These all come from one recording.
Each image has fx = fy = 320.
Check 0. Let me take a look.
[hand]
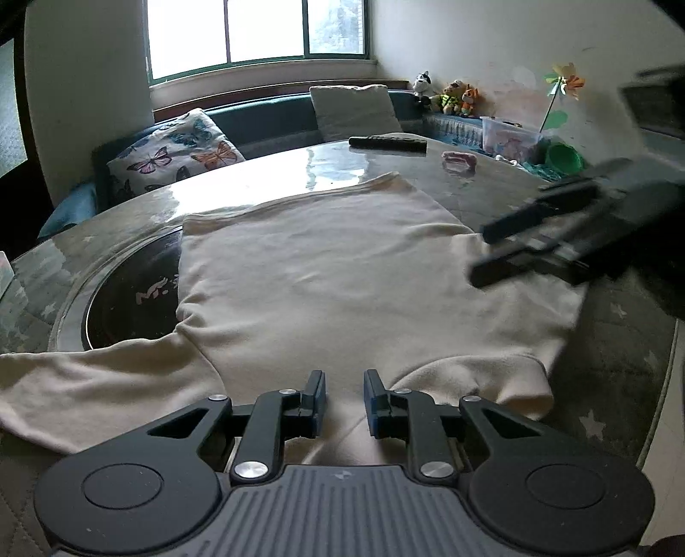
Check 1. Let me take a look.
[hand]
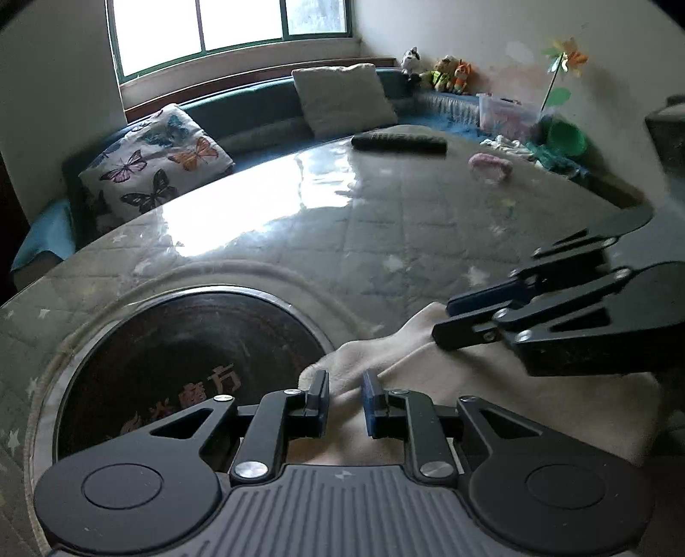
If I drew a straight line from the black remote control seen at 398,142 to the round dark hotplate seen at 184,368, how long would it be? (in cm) roughly 46.5 cm
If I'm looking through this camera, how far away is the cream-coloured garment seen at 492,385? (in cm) Roughly 16.6 cm.
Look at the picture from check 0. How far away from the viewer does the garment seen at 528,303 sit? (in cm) Roughly 21.3 cm from the viewpoint.
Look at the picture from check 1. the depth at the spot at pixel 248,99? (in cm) The camera is 142.5 cm from the spot at pixel 248,99.
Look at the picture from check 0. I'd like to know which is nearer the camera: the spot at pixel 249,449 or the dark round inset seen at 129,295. Pretty sure it's the spot at pixel 249,449.
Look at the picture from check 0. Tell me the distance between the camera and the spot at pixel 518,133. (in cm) Depth: 145.2 cm.
